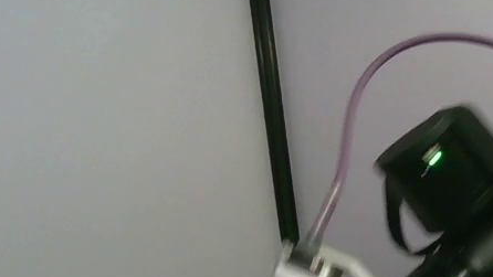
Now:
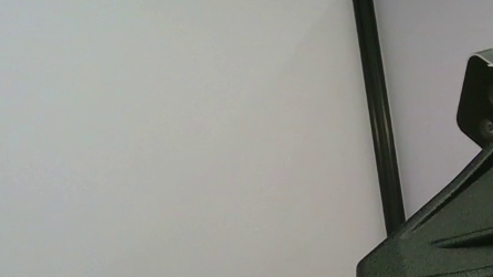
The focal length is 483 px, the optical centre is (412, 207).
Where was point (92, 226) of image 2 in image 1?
out of view
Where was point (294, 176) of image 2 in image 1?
[181, 89]
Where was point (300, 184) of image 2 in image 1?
[186, 98]
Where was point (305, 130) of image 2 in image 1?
[192, 45]
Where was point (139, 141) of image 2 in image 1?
[20, 38]
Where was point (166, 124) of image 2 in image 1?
[48, 23]
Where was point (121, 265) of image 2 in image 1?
[7, 162]
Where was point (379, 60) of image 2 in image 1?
out of view
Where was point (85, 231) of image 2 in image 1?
out of view
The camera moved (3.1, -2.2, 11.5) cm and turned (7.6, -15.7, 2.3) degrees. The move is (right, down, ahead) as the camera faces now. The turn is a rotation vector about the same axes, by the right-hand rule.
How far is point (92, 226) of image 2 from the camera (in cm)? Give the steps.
Match in image 1: out of view, so can't triangulate
Depth ≈ 53.6 cm
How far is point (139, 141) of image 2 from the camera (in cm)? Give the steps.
Match in image 1: (20, 38)
Lens distortion: too large to triangulate
Depth ≈ 58.3 cm
